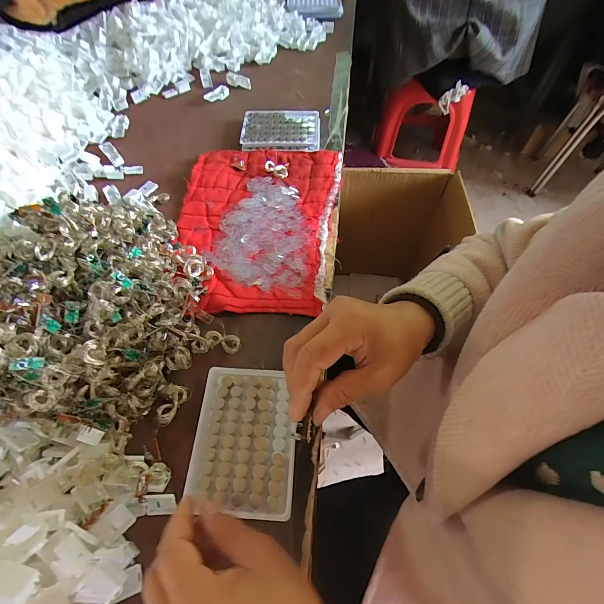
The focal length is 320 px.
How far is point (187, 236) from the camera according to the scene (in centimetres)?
45.1

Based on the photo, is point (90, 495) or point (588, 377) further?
point (90, 495)

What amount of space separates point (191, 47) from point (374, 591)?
3.226 ft

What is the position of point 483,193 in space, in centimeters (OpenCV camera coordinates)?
(83.3, -49.5, 148.0)

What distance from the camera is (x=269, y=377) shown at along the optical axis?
341mm

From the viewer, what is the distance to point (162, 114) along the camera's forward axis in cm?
61.8

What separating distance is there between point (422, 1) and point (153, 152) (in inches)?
34.03

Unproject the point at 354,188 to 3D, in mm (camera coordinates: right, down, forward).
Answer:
(143, -309, 879)

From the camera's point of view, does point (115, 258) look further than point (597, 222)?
Yes

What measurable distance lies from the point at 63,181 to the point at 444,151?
1254 mm

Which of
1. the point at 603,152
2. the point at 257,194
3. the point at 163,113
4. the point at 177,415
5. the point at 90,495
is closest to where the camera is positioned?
the point at 90,495

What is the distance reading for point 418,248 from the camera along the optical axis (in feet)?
3.459

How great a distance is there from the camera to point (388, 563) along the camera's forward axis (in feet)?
1.202

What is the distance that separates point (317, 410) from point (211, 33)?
83.2 centimetres

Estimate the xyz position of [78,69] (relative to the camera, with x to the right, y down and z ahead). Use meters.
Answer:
(-0.438, -0.456, 0.634)

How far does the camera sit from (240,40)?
707 millimetres

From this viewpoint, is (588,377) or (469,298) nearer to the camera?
(588,377)

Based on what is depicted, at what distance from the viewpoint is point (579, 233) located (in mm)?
198

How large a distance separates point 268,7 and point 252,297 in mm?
804

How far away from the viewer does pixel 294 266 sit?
0.419 m

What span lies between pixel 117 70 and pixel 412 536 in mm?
914

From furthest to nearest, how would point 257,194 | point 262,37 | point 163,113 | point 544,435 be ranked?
1. point 262,37
2. point 163,113
3. point 257,194
4. point 544,435

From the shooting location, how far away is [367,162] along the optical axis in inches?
55.46
